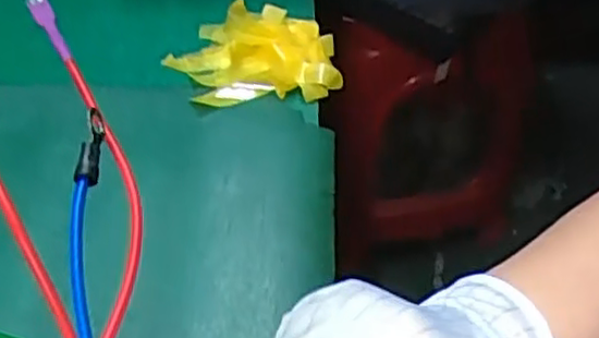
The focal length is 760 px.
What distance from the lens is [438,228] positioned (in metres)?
1.185

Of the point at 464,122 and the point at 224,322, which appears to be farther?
the point at 464,122

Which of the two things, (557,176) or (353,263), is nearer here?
(353,263)

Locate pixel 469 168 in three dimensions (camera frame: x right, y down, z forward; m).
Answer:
(0.327, -0.001, 1.465)

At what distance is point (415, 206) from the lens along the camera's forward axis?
3.808ft

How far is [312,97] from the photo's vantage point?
459 mm

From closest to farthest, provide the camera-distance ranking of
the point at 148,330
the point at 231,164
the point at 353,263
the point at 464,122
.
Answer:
the point at 148,330 < the point at 231,164 < the point at 353,263 < the point at 464,122

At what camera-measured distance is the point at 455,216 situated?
46.99 inches

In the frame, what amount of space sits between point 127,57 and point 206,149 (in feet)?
0.322

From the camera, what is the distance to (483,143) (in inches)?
55.08

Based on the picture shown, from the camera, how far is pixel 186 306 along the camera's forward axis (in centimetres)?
35.9

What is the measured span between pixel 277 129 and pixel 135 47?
0.372 feet

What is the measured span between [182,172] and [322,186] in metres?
0.077

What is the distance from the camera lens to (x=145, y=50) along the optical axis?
0.486 meters

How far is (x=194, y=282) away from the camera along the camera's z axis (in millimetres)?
368

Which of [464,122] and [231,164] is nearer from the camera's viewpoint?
[231,164]

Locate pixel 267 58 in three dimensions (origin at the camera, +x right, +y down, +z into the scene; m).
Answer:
(-0.019, -0.067, 0.461)

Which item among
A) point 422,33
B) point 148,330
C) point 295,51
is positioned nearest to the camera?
point 148,330

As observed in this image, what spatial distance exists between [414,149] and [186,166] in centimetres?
102.4

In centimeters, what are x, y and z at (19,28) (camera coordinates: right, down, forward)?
(-18.9, -9.4, 51.5)

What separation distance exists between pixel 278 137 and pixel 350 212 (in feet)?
2.246

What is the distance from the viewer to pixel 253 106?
0.456 m

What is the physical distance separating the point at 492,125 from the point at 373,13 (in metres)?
0.510
